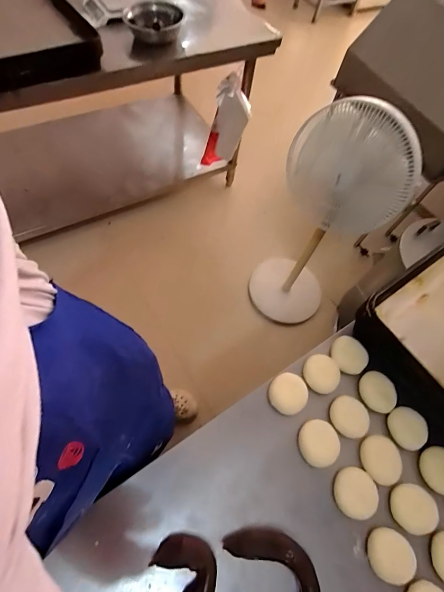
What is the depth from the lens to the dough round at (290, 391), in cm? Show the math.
Opposite edges: (287, 372), (287, 416)
True size across the line of sight: about 7.4 cm
Apparent size = 416 - 372 = 44 px
Focal length: about 310 px
Distance = focal length * true size / apparent size = 310 * 7.4 / 44 = 52.1 cm
